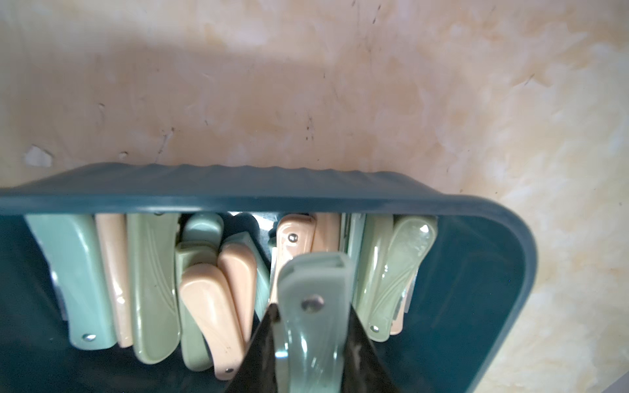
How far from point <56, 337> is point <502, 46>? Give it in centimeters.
28.9

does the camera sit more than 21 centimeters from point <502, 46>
No.

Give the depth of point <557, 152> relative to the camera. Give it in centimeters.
15.2

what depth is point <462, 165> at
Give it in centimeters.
14.7

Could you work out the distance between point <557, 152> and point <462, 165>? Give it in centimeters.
7.1

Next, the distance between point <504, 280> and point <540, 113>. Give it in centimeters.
10.7

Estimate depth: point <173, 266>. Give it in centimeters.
12.2

